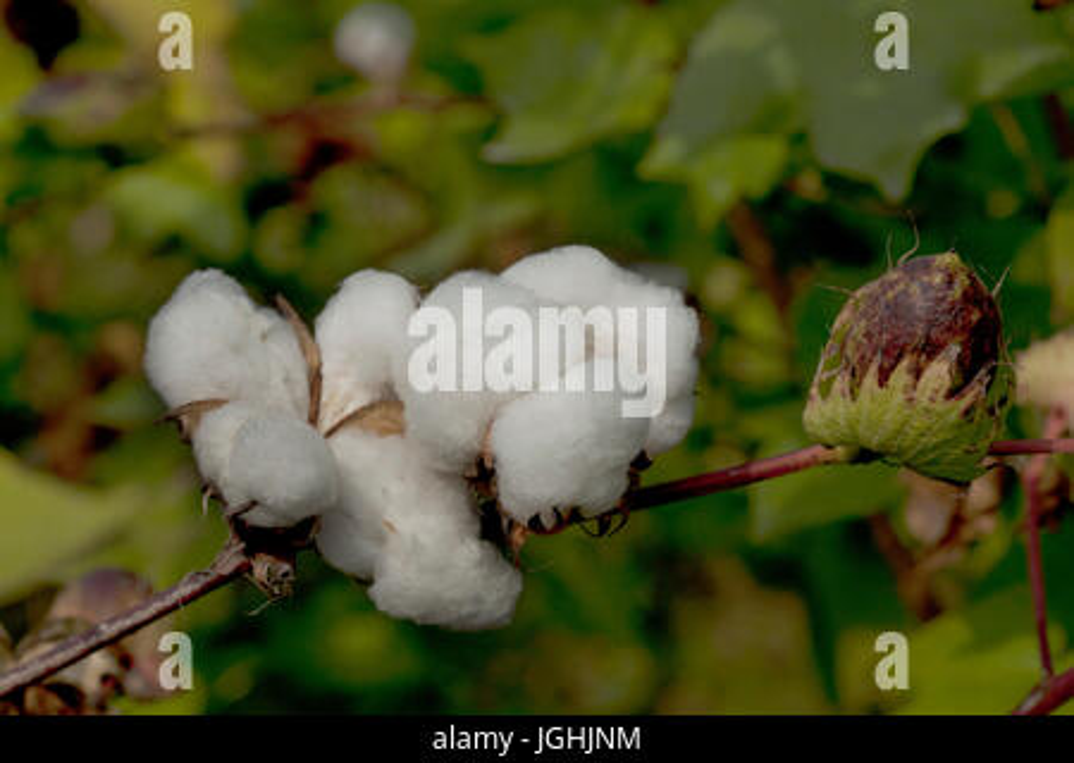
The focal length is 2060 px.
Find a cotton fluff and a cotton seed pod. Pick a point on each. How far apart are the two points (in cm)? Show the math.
Cotton fluff: pixel (616, 294), depth ≈ 36.7 cm
Cotton seed pod: pixel (915, 370), depth ≈ 35.7 cm
Difference across the image ≈ 5.3 cm
Depth difference = 36.7 - 35.7 = 1.0 cm
Total distance = √(difference across the image² + depth difference²) = √(5.3² + 1.0²) = 5.4 cm
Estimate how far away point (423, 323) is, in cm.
35.9
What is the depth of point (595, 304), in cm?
36.7
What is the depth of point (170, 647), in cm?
44.4
